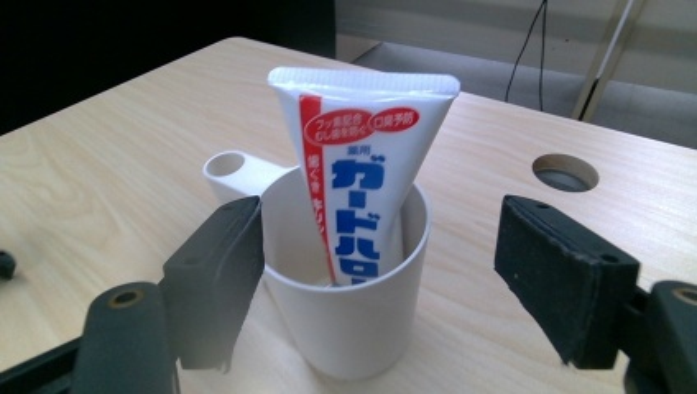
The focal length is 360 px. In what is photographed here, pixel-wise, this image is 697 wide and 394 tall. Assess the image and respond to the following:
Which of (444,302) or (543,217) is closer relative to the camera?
(543,217)

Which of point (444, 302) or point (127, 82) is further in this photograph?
point (127, 82)

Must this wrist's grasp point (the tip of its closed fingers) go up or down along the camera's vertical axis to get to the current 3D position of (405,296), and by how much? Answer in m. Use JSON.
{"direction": "down", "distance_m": 0.034}

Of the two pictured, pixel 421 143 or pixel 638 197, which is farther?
pixel 638 197

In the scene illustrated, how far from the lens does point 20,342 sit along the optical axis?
0.744 ft

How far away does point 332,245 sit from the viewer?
5.74 inches

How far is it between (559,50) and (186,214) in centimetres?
137.8

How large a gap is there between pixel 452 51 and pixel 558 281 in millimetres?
1520

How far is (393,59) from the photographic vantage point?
171.4 cm

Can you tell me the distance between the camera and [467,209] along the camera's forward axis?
0.907 ft

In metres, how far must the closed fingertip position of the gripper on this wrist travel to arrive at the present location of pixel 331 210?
0.028

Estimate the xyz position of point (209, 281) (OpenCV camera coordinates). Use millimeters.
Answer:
(-25, 16, 65)

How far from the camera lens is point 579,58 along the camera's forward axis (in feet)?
3.998

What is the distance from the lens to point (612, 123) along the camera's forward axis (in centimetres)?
136.7

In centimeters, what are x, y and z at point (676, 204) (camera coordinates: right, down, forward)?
(24.2, 0.6, 26.2)

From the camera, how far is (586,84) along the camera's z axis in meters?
1.255

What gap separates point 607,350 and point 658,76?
1482 millimetres

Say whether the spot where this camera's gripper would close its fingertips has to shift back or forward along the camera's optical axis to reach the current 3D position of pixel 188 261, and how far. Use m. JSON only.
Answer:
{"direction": "back", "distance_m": 0.045}

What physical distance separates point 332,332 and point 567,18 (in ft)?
4.579

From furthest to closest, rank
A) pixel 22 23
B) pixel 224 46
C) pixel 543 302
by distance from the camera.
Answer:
1. pixel 22 23
2. pixel 224 46
3. pixel 543 302

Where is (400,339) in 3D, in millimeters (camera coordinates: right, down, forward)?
(26, 70, 175)

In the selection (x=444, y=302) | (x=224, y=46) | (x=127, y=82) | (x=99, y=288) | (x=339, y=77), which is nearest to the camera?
(x=339, y=77)

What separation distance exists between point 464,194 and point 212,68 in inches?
16.40

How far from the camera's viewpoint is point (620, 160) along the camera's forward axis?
11.86 inches

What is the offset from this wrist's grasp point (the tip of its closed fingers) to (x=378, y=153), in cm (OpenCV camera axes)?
(0.2, -2.1, 0.8)

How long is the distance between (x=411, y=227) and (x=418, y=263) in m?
0.028

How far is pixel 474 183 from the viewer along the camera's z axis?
297mm
